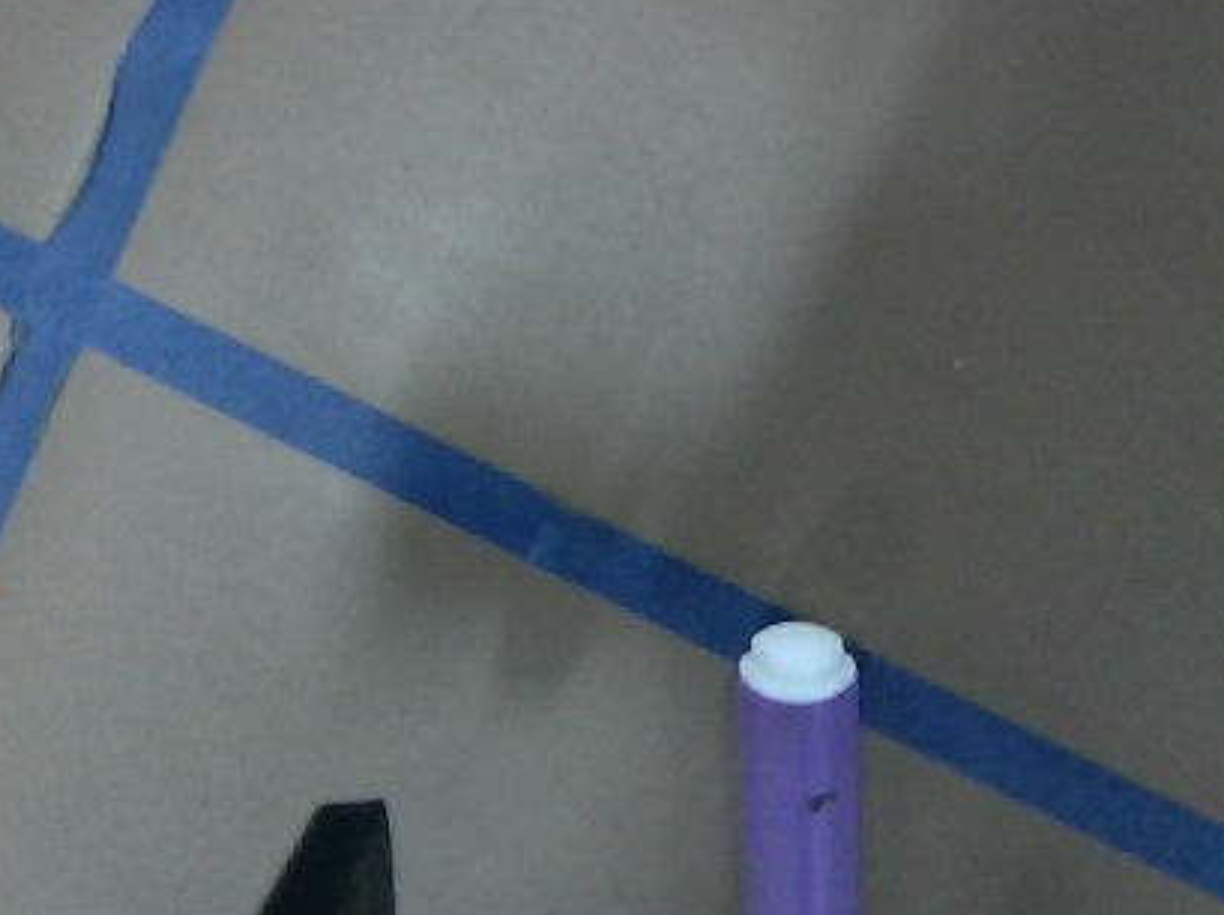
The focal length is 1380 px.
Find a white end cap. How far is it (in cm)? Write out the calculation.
Position in the image: (794, 665)
Edges: (740, 663), (854, 663)
Size in the image = 854 - 740 = 114 px
Actual size: about 1.5 cm
Distance = focal length * actual size / size in the image = 1380 * 1.5 / 114 = 18.2 cm
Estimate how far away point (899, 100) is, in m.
0.176
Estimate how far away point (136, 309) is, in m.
0.183
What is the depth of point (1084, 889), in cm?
19.4
